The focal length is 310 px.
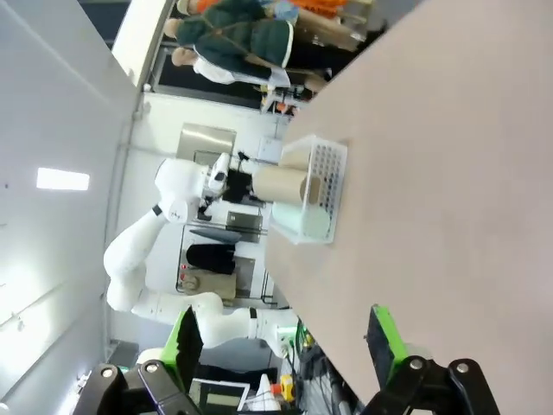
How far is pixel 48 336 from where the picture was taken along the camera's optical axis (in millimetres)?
2090

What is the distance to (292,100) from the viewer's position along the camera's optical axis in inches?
120.53

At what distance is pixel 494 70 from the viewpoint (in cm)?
23.5

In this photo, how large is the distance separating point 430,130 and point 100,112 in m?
3.34

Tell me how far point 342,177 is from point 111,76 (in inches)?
127.54

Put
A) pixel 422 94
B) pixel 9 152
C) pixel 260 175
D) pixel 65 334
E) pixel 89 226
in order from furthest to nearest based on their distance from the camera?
pixel 89 226 > pixel 65 334 > pixel 9 152 > pixel 260 175 > pixel 422 94

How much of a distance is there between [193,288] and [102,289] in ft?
4.03

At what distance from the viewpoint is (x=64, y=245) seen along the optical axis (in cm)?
243.5

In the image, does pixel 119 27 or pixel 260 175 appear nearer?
pixel 260 175

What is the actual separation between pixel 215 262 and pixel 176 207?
3.48m

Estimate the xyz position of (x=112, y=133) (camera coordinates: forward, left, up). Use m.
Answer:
(3.291, 1.972, 1.005)

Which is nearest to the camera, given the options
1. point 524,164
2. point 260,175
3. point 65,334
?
point 524,164

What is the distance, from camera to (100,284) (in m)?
3.52

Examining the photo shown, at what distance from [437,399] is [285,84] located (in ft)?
8.51

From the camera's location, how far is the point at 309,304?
66.9 cm

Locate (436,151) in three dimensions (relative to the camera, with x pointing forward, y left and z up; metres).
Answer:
(0.330, -0.185, 0.077)

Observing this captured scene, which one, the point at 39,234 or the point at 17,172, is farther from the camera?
the point at 39,234

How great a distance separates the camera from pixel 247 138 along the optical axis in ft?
14.00

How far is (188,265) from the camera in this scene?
4.11 m

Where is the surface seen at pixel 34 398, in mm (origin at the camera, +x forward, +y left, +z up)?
(1690, 2006, -1484)

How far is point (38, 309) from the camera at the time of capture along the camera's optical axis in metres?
1.94

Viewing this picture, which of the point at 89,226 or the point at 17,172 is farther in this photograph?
the point at 89,226

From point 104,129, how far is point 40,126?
133.2 centimetres
